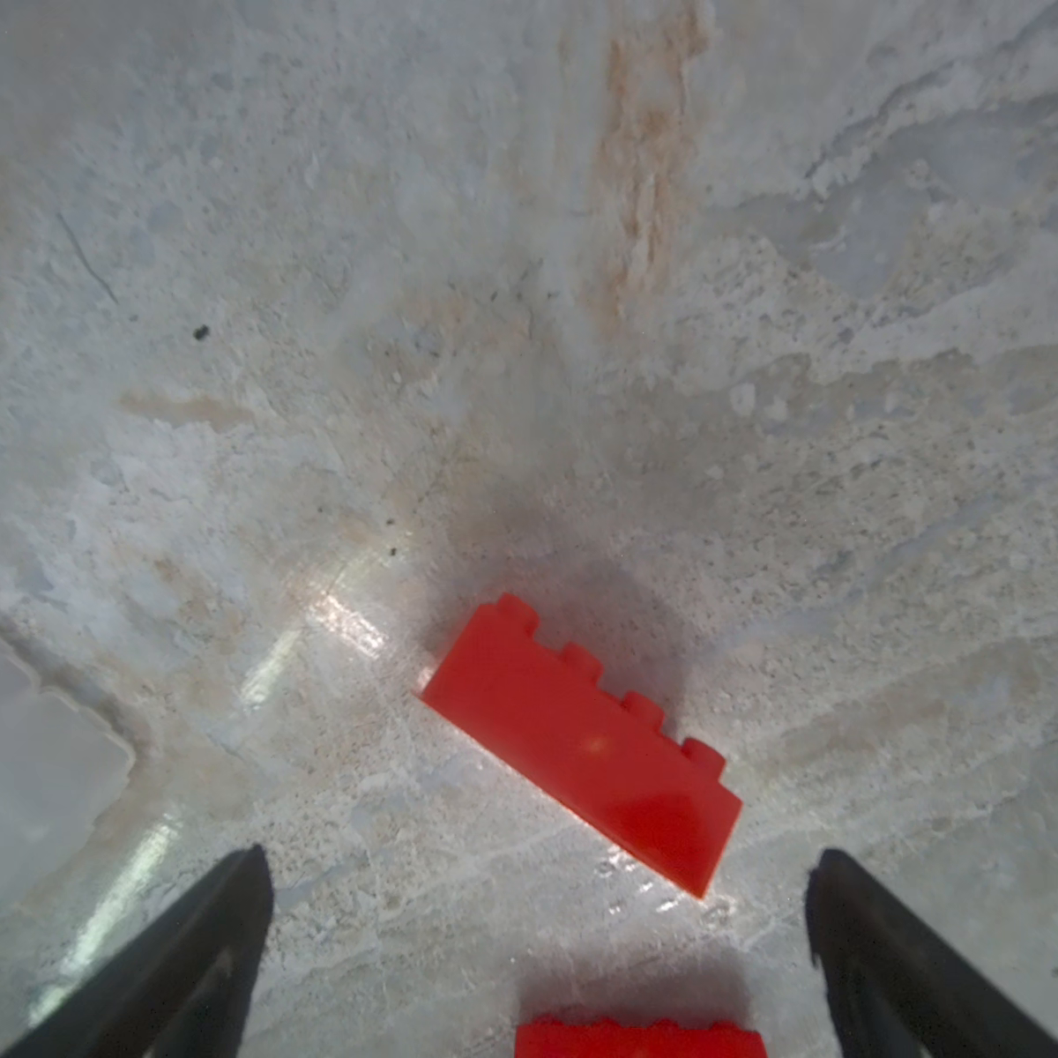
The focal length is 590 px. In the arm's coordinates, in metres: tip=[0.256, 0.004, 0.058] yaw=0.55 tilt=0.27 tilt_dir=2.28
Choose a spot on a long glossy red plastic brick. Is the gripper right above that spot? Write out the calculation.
Long glossy red plastic brick: pixel (588, 743)
Where the gripper would land: (540, 725)
Offset right in the picture ≈ 0.010 m
Offset up in the picture ≈ 0.013 m (measured parallel to the ground, though from here the point appears below the landing spot)
Picture right, in the arm's axes = (cos(yaw), sin(yaw)) = (cos(0.55), sin(0.55)) = (0.853, 0.523)
Picture up, in the arm's axes = (-sin(yaw), cos(yaw)) = (-0.523, 0.853)
Move = offset right × picture right + offset up × picture up = 0.010 × (0.853, 0.523) + 0.013 × (-0.523, 0.853) = (0.002, 0.016) m
Target = tip + move = (0.256, 0.004) + (0.002, 0.016) = (0.258, 0.020) m
Distance to move = √(0.002² + 0.016²) = 0.016 m
Lined up (within 0.02 m)? 0.016 < 0.02, so yes
